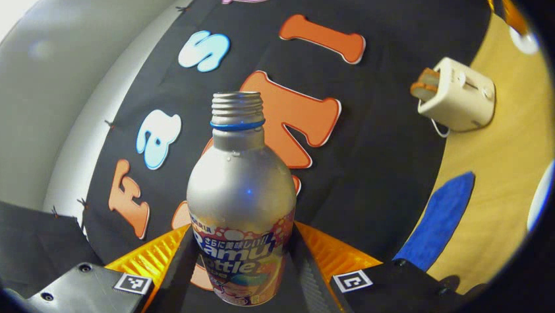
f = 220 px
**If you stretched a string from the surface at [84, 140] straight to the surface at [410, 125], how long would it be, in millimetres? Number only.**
2205

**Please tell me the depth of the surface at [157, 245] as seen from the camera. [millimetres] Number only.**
96

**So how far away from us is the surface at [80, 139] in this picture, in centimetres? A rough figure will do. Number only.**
127

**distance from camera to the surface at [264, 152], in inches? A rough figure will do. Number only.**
4

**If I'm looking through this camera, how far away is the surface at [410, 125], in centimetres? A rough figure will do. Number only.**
56

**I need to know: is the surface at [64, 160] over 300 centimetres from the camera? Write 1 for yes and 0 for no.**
0

